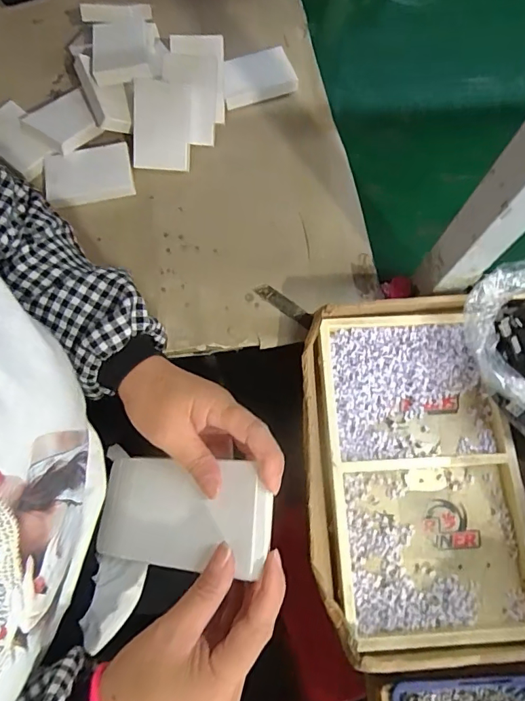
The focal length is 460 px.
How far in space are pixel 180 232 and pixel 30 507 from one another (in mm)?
436

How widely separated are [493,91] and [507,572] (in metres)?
0.680

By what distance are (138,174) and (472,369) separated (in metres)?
0.498

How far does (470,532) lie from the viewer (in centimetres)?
49.3

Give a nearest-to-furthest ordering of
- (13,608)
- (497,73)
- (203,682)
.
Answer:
(13,608)
(203,682)
(497,73)

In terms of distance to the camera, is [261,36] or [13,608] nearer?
[13,608]

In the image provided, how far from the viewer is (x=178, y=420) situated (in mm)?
325

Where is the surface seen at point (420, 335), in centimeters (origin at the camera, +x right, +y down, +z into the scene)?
(18.4, -1.9, 53.3)

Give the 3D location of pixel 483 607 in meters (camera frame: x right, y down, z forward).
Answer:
(0.222, 0.256, 0.477)

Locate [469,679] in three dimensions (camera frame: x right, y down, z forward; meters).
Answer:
(0.179, 0.282, 0.415)

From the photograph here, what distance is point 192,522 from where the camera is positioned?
328mm

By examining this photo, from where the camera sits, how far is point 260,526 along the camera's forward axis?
0.304 metres

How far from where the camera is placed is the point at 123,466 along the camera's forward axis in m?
0.377

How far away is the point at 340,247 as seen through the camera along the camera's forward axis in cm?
59.4

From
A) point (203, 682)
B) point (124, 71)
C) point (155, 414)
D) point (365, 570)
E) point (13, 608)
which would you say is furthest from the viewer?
point (124, 71)

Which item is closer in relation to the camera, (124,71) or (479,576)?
(479,576)

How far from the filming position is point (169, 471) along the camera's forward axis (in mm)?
351

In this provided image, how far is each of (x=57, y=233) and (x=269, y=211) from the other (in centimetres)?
32.3

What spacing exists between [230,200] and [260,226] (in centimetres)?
5.8

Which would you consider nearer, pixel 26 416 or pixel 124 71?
pixel 26 416

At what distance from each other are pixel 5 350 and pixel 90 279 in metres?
0.111

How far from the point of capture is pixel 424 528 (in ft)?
1.616

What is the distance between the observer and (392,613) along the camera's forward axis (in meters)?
0.467
